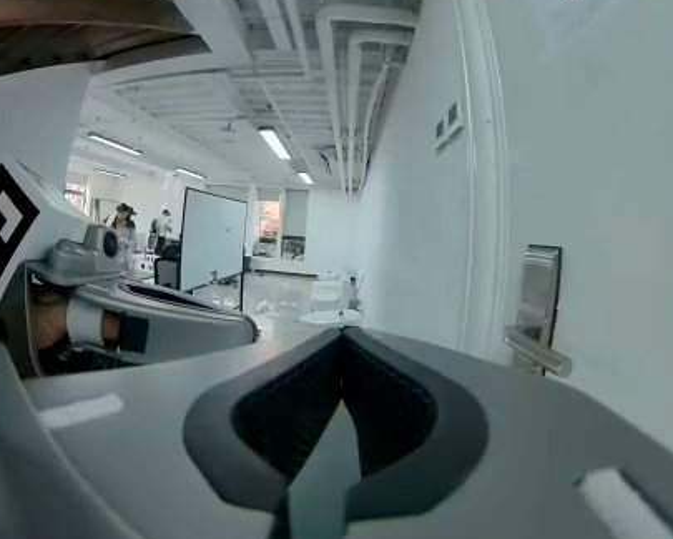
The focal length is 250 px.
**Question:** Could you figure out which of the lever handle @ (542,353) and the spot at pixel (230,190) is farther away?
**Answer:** the spot at pixel (230,190)

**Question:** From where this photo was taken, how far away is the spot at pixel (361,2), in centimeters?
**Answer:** 87.5 centimeters

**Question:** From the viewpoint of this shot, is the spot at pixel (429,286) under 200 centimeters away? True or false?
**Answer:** true

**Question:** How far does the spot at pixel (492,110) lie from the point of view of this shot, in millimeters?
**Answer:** 386 millimeters

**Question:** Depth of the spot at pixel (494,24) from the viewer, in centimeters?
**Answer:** 30.6 centimeters

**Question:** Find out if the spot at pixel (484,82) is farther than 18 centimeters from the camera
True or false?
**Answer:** true

